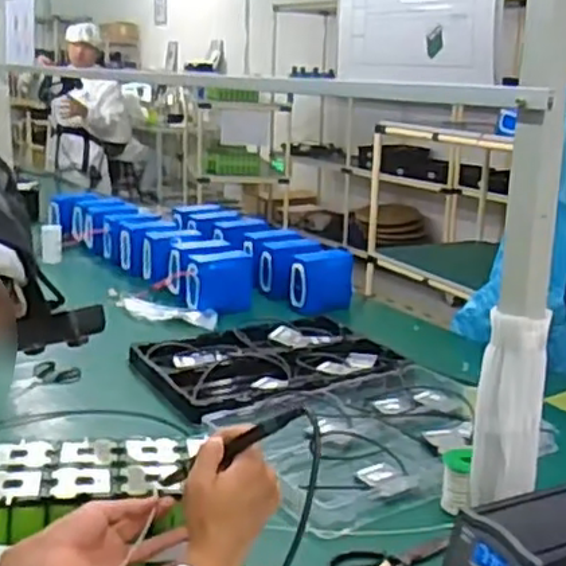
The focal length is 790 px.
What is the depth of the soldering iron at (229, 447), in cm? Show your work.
Opposite edges: (166, 487), (305, 410)
Real size across the view ≈ 14.7 cm
Apparent size = √((305 − 166)² + (487 − 410)²) = 159 px
Distance = focal length × real size ÷ apparent size = 790 × 14.7 ÷ 159 = 73.0 cm
